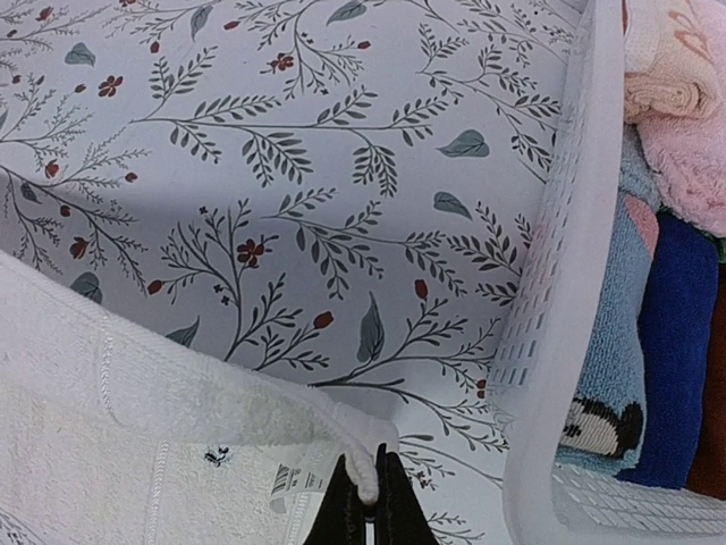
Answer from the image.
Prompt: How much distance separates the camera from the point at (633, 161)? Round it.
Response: 15 centimetres.

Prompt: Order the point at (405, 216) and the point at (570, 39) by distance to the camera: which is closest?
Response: The point at (405, 216).

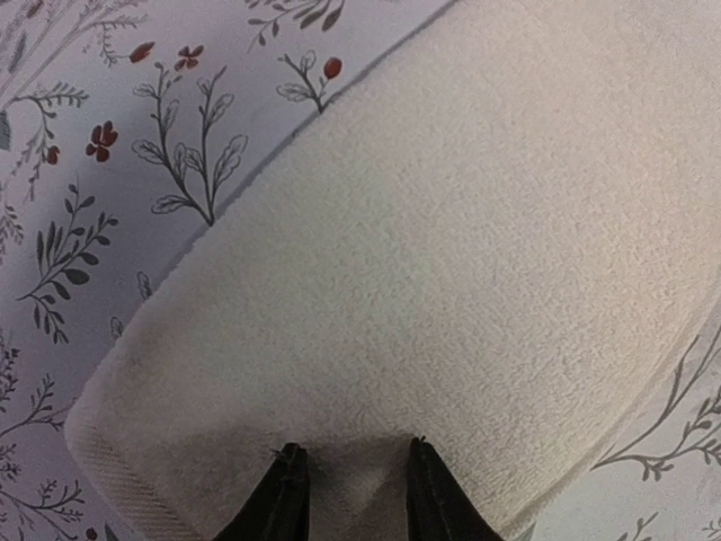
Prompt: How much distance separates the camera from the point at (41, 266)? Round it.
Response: 12 centimetres.

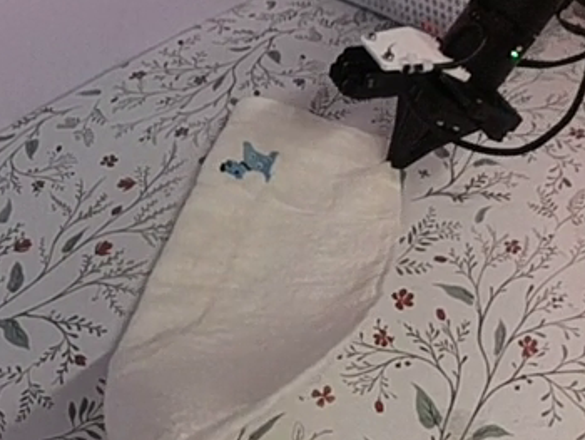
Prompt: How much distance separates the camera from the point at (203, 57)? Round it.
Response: 62 centimetres.

